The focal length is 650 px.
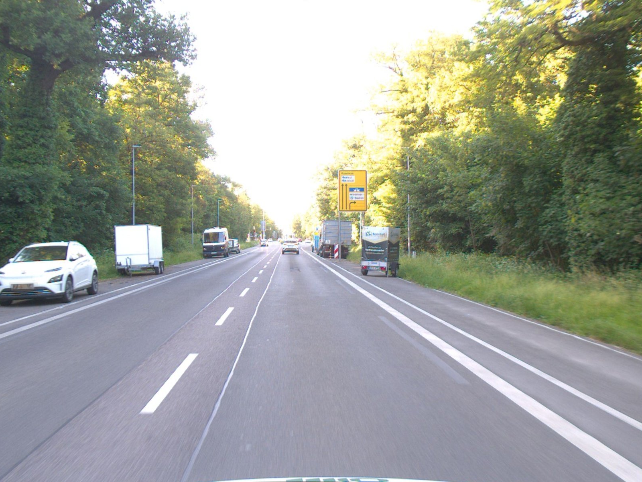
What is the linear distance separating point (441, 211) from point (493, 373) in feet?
112

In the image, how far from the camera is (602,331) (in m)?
11.1

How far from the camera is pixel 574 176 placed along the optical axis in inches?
908

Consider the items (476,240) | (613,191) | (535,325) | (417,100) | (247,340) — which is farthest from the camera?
(417,100)

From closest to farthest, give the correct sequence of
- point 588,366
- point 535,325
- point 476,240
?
point 588,366
point 535,325
point 476,240

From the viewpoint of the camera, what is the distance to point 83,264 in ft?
60.3

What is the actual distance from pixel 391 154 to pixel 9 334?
47790 millimetres

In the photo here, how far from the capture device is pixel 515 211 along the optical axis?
29145 mm

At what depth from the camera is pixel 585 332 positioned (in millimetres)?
11530

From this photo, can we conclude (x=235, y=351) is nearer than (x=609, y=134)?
Yes

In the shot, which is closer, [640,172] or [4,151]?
[640,172]

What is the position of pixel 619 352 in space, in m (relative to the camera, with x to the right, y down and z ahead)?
(4.38, 1.56, 9.65)

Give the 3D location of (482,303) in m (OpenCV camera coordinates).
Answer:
(4.20, 1.55, 16.97)

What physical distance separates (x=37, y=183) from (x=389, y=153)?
45187 mm

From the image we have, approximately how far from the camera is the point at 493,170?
93.5ft

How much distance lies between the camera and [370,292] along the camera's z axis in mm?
19972

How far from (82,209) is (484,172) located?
26.6 metres

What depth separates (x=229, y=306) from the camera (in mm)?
15085

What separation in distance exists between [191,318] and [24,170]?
1951cm

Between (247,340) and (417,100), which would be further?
(417,100)

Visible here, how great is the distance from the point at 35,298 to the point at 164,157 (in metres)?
48.4

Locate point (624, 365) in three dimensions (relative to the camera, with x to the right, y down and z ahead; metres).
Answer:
(3.98, 1.56, 8.61)

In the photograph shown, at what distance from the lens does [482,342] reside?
10219 mm
